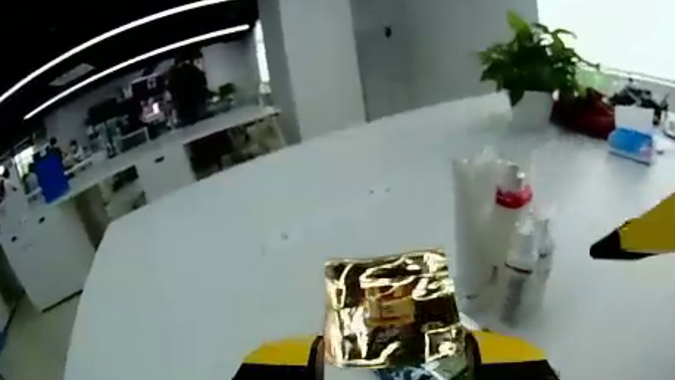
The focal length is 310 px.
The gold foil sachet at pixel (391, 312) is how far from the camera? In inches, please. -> 5.1in
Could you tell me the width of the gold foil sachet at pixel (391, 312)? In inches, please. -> 2.3in
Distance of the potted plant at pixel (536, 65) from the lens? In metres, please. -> 0.763m
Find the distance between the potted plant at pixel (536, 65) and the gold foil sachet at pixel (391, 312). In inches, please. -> 35.0in
